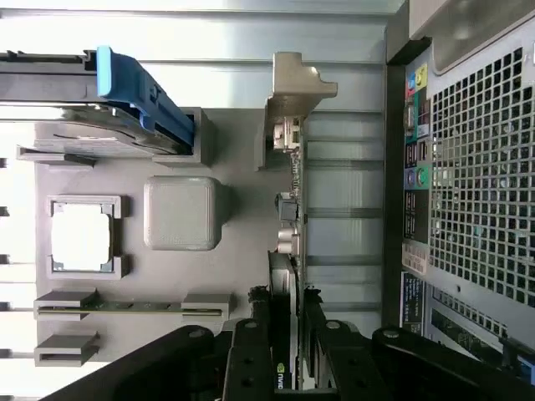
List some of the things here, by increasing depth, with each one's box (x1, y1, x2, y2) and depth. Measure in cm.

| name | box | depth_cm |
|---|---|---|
| gray square plastic block | [144, 176, 228, 251] | 12.6 |
| gray fixture plate | [36, 109, 290, 361] | 26.9 |

